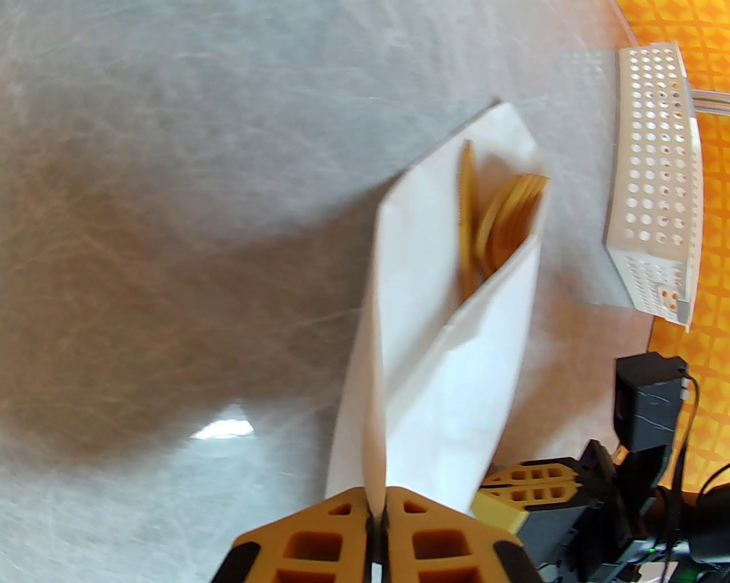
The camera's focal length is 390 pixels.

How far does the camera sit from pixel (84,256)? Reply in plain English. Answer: It's about 3.0 inches away.
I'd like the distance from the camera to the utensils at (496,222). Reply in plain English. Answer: 6.1 inches.
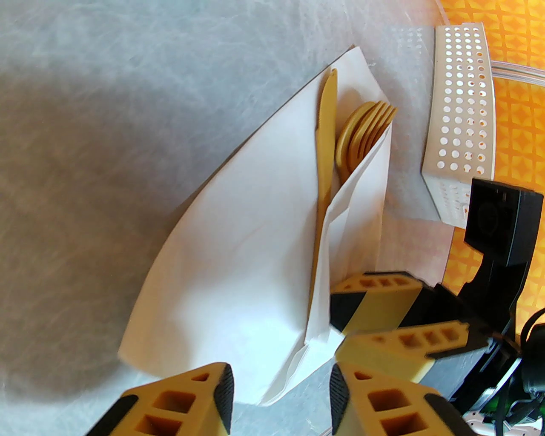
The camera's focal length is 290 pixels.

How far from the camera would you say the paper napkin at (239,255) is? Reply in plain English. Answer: Approximately 4.6 inches.
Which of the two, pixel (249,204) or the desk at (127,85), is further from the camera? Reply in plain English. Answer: Pixel (249,204) is the more distant one.
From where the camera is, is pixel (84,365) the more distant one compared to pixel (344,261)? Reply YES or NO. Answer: NO
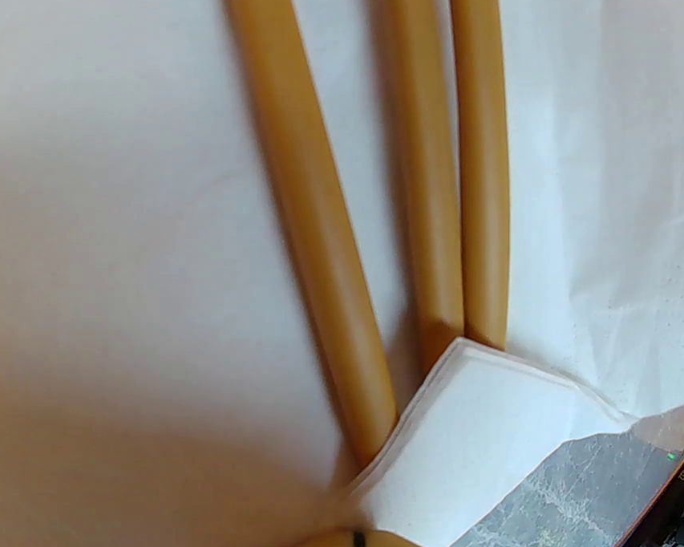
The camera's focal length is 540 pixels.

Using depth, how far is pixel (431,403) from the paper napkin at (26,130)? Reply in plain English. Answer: 2.7 inches
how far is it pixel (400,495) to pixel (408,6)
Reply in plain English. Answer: Just about 3.1 inches.
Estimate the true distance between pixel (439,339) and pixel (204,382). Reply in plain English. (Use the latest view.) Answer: About 1.5 inches.
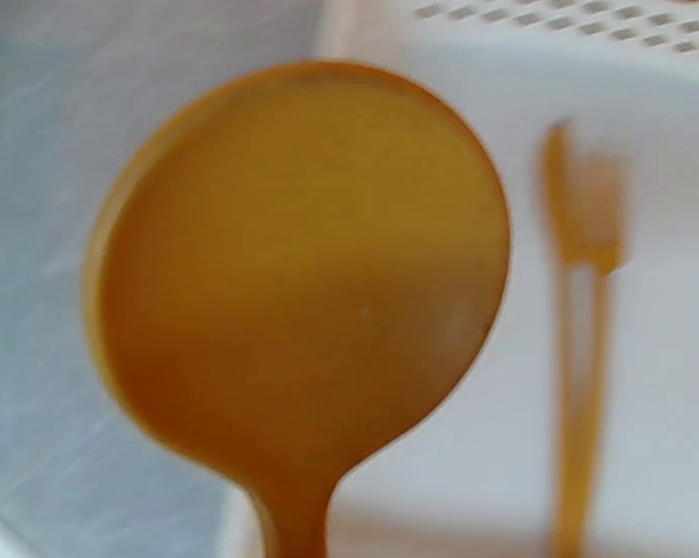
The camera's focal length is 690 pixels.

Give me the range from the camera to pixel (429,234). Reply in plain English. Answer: The camera is 3.2 inches from pixel (429,234).
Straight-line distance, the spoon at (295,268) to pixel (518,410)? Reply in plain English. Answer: That's roughly 8.3 inches.
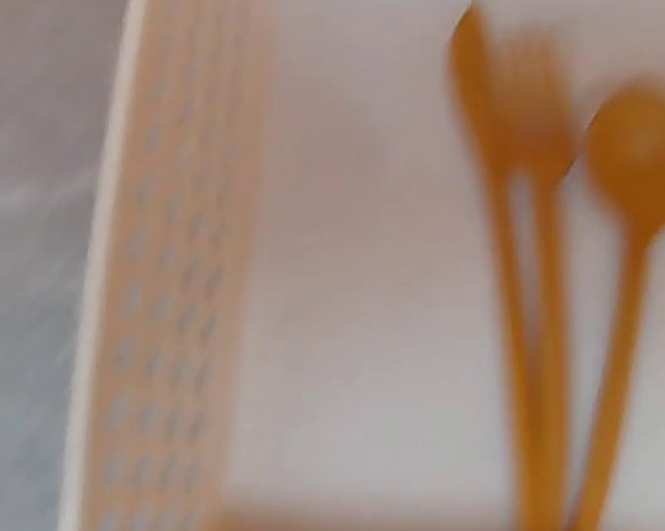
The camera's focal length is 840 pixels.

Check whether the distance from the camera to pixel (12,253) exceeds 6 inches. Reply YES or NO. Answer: YES
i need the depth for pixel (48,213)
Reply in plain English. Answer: That's 12.2 inches.
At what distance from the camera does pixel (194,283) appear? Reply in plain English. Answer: About 9.9 inches.
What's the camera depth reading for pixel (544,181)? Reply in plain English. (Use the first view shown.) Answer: It's 6.3 inches away.
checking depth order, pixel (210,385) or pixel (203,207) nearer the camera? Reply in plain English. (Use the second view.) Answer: Pixel (210,385), by the look of it.
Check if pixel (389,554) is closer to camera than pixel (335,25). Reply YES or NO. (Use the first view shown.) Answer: YES
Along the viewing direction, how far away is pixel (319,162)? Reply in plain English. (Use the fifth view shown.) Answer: About 11.1 inches from the camera.
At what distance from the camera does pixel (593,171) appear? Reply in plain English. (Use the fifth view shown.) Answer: Roughly 9.7 inches.
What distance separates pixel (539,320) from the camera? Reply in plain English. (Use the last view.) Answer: Roughly 9.9 inches from the viewpoint.
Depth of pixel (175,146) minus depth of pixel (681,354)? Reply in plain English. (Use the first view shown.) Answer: That's about -16.6 inches.
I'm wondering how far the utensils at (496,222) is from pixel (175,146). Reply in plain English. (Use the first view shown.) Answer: Around 5.0 inches, point to point.
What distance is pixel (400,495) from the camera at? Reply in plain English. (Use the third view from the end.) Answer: The depth is 3.5 inches.
